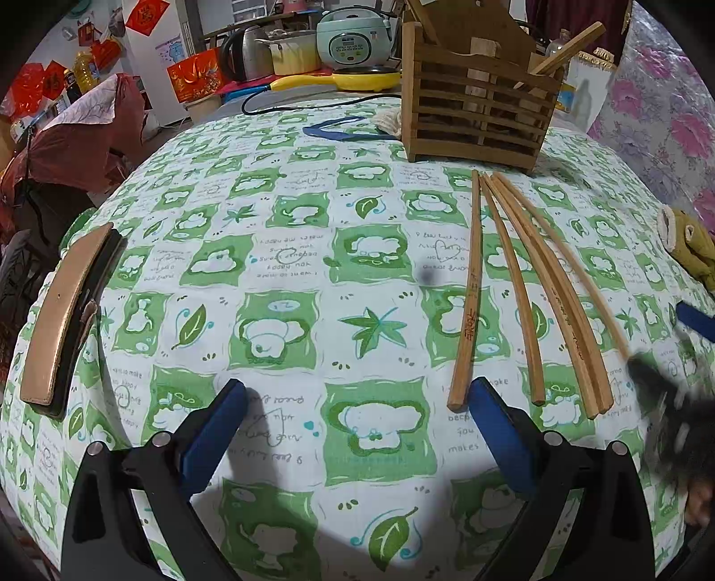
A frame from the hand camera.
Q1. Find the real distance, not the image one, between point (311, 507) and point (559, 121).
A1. They're about 0.819 m apart.

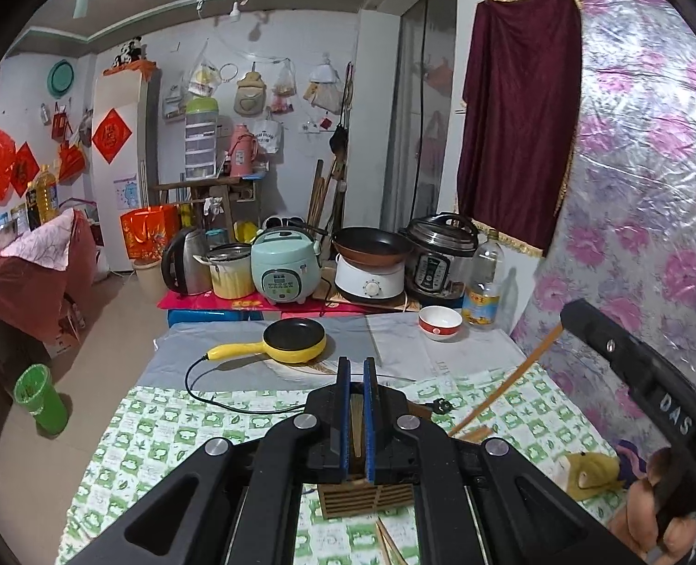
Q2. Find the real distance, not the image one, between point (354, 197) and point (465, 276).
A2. They're about 1.501 m apart.

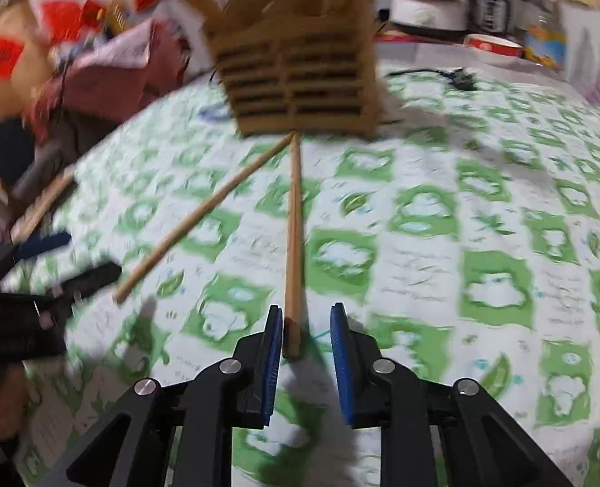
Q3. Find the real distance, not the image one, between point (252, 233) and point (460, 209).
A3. They're about 0.136 m apart.

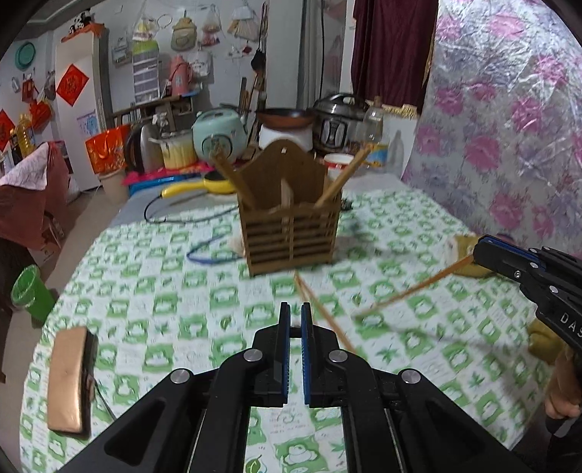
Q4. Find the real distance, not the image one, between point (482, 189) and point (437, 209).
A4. They're about 0.162 m apart.

